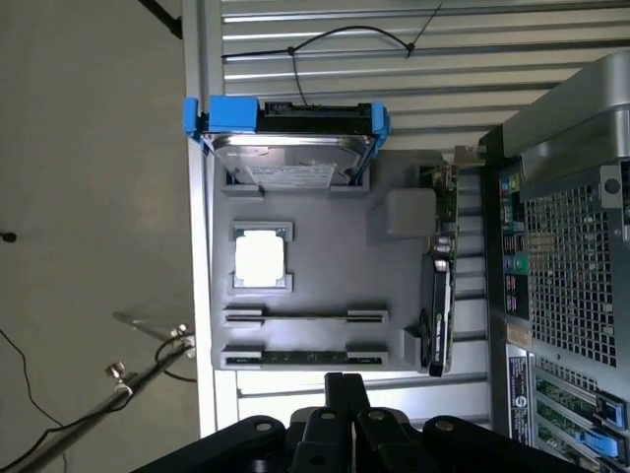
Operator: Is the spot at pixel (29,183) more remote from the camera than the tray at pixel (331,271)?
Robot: Yes.
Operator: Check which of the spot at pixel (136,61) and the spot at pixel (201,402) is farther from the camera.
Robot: The spot at pixel (136,61).
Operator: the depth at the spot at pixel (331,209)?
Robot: Roughly 36.4 cm.
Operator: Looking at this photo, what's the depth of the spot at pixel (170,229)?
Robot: Roughly 121.3 cm.
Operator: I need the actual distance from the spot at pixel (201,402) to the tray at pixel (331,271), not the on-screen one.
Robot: Roughly 17.3 cm.
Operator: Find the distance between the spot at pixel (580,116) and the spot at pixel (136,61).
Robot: Roughly 135.1 cm.
